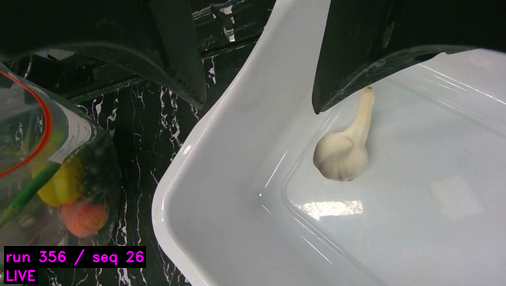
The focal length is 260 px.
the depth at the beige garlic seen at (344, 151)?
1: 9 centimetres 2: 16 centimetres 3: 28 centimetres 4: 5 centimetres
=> 3
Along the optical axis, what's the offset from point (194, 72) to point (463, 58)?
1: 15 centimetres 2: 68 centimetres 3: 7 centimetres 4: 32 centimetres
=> 1
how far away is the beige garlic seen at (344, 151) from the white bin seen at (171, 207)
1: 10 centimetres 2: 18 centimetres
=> 2
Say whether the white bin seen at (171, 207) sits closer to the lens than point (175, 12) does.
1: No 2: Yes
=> 1
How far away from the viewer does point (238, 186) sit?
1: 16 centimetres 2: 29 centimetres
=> 2
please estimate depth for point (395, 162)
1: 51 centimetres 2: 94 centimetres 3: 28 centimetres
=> 3
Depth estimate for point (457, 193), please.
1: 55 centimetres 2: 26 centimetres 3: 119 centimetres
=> 2
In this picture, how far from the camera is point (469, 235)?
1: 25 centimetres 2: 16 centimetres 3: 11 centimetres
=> 1
